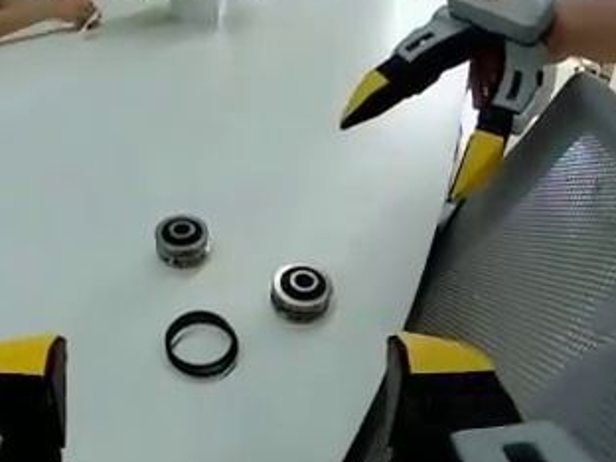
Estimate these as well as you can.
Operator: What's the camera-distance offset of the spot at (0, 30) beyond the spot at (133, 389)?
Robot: Seen from the camera, the spot at (0, 30) lies further off than the spot at (133, 389) by about 428 mm.
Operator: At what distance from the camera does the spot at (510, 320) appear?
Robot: The distance from the camera to the spot at (510, 320) comes out to 248 mm.
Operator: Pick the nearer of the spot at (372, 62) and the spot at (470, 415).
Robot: Of the spot at (372, 62) and the spot at (470, 415), nearest the camera position is the spot at (470, 415).
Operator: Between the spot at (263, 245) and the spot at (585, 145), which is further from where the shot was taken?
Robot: Between the spot at (585, 145) and the spot at (263, 245), the object deeper in the scene is the spot at (263, 245).
